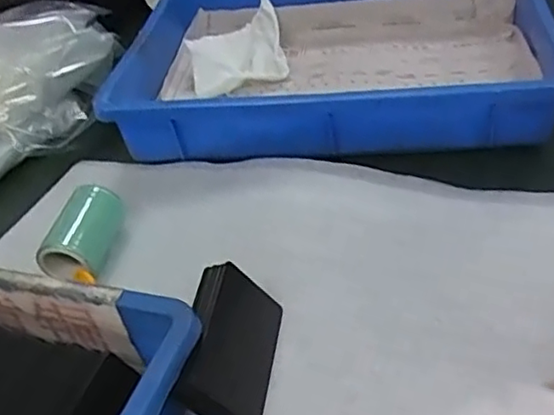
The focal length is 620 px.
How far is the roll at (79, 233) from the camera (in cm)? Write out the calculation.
Opposite edges: (106, 187), (59, 279)
Real span ≈ 7.3 cm
Span in pixels = sqrt((106 - 59)^2 + (279 - 187)^2) = 103 px
Distance = focal length * real span / span in pixels = 620 * 7.3 / 103 = 43.9 cm
